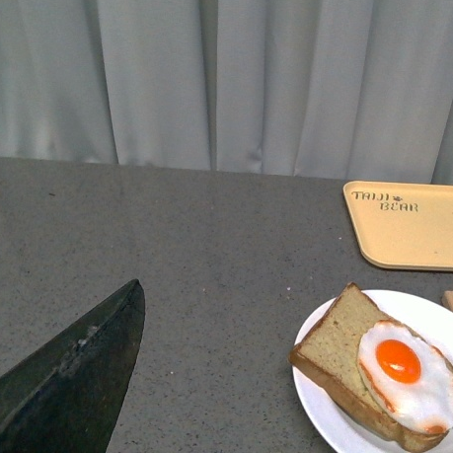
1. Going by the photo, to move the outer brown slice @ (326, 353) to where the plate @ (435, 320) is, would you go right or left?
right
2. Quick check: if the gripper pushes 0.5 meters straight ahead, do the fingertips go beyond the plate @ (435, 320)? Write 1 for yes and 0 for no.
1
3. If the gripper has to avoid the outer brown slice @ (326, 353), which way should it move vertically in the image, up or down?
up
